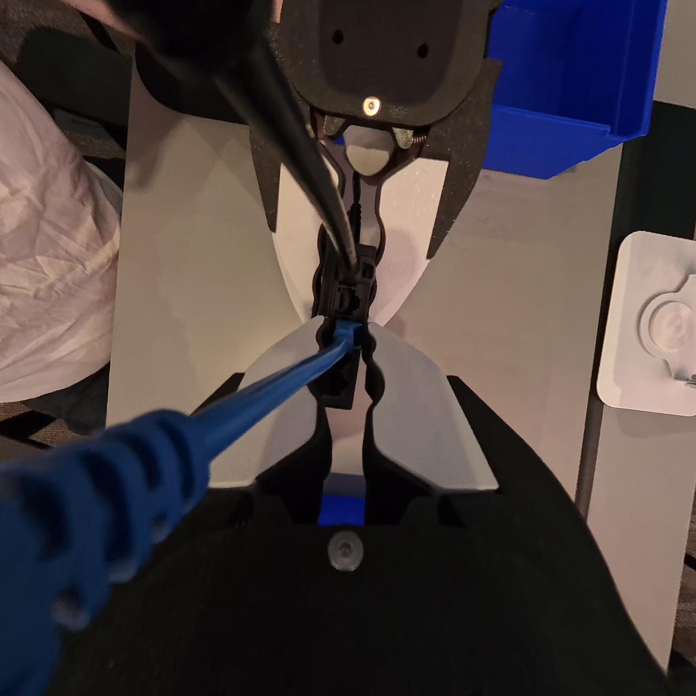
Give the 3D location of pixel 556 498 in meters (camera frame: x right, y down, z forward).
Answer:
(0.043, 0.031, 0.061)

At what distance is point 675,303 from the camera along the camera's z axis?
0.370 m

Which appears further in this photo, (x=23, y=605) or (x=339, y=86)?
(x=339, y=86)

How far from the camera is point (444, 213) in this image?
131 mm

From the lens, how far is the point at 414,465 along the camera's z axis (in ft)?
0.219

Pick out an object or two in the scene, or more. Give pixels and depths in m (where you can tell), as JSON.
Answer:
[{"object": "blue ethernet cord", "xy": [263, 388]}, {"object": "switch", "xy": [352, 293], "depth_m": 0.134}, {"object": "black cord", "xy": [301, 150]}, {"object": "white moulded tray", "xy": [655, 320], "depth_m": 0.370}]

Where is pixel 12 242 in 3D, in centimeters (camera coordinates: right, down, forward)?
(-28.3, -8.9, 24.6)

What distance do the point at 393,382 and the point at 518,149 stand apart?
33.8 centimetres

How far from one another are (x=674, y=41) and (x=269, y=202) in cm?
58.9

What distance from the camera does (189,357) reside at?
0.326 meters

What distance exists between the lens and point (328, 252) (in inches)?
5.42

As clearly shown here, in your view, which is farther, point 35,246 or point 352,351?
point 35,246

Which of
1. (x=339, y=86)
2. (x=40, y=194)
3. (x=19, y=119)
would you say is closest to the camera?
(x=339, y=86)

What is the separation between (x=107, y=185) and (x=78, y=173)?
10.8 cm

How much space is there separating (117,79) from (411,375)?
22.92 inches

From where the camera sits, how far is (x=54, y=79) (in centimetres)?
38.8

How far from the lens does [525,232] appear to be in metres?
0.358

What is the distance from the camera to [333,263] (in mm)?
136
